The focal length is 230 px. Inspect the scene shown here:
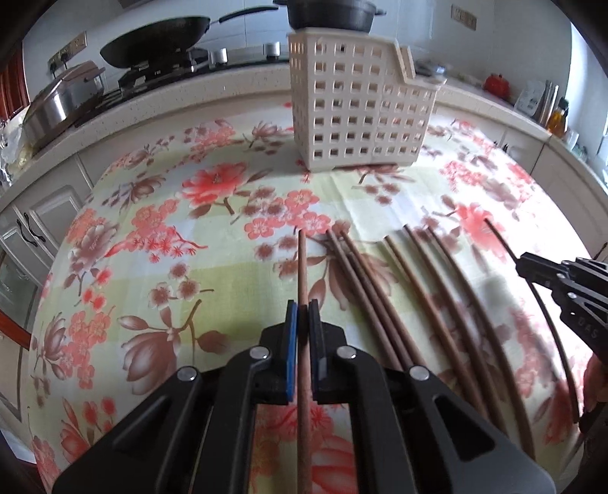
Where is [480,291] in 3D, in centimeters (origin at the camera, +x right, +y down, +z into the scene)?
(14.2, 3.3, 14.7)

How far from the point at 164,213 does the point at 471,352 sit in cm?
29.0

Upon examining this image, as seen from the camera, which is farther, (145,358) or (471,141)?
(471,141)

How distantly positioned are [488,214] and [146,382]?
35.4 centimetres

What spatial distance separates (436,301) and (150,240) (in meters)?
0.244

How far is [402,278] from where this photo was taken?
6.23 inches

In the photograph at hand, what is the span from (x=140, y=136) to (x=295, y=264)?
0.370 m

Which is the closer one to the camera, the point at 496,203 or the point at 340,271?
the point at 340,271

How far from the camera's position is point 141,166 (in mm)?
280

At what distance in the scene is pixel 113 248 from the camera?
0.179m

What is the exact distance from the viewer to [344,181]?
231mm

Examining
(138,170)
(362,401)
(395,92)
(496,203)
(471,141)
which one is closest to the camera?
(362,401)

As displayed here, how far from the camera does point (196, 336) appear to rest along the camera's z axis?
5.21 inches

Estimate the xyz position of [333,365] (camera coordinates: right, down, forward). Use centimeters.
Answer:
(1.0, 3.8, 7.1)

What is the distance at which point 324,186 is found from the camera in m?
0.225

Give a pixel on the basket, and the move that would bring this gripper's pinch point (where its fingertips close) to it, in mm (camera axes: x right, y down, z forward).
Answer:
(357, 110), offset (51, -167, 59)

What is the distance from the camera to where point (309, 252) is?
17.4 centimetres

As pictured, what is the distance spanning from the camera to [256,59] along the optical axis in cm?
32.8
